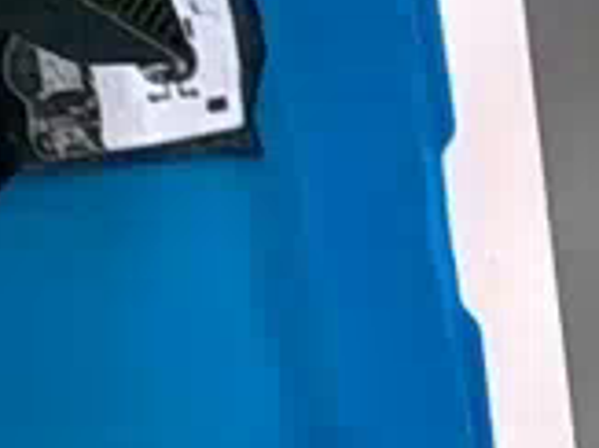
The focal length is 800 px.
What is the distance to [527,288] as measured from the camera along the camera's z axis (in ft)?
1.701

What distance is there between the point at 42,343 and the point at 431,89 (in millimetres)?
182

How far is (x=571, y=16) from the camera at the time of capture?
1.915 meters

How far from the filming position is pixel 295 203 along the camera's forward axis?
388mm

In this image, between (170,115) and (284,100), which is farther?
(284,100)

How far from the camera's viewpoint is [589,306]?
2.040 metres

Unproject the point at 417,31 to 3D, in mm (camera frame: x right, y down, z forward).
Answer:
(50, -80, 333)

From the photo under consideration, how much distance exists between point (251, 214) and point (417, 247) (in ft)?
0.251

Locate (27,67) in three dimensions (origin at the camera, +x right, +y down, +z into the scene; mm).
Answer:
(-83, -49, 277)

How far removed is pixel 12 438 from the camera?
0.306 meters

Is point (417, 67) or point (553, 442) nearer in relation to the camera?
point (417, 67)

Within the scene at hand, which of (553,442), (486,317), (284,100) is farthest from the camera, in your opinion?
(553,442)

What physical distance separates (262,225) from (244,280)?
27 millimetres

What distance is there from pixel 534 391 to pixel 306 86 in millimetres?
289

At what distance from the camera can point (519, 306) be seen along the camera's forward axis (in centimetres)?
51.5

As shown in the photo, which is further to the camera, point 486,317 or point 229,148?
point 486,317

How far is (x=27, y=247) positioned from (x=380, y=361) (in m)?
0.164

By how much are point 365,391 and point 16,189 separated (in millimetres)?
183

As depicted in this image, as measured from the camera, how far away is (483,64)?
475 mm

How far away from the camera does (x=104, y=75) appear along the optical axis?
0.288 meters

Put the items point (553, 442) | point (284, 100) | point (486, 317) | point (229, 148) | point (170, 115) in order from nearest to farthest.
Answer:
point (170, 115), point (229, 148), point (284, 100), point (486, 317), point (553, 442)

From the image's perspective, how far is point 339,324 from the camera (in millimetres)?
394

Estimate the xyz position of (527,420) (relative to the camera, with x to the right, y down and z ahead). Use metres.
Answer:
(0.157, 0.137, 0.529)
